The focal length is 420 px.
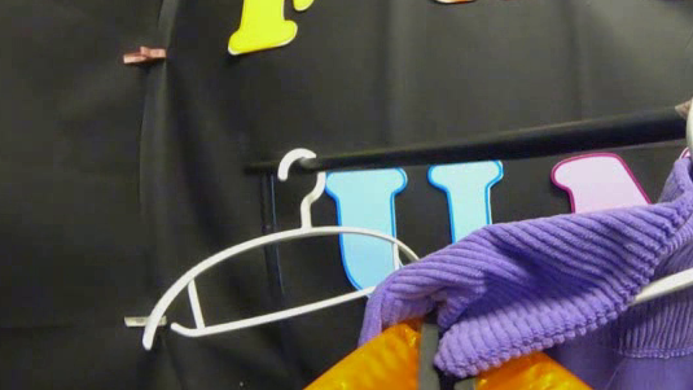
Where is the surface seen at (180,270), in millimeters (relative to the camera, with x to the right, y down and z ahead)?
(-417, 225, 965)

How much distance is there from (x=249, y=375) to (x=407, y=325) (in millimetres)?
997

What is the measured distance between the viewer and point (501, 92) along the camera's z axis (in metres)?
0.651

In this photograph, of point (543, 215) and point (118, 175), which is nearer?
point (543, 215)

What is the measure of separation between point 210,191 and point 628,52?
913 mm

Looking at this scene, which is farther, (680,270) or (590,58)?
(590,58)

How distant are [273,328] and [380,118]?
0.584m

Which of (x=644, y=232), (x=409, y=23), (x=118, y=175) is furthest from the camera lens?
(x=118, y=175)

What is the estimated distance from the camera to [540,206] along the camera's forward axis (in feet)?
2.079

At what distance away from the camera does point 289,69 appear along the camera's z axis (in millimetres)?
809

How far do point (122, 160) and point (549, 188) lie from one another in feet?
3.045

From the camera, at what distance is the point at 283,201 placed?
0.850 meters

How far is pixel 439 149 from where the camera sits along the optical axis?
0.267m

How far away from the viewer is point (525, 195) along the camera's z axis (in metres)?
0.642

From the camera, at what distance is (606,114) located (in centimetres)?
57.8

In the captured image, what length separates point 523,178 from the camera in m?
0.639

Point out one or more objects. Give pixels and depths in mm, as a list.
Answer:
- purple shirt [564,279]: 119 mm

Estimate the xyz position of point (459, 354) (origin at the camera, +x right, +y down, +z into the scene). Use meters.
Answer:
(0.029, 0.055, 0.111)
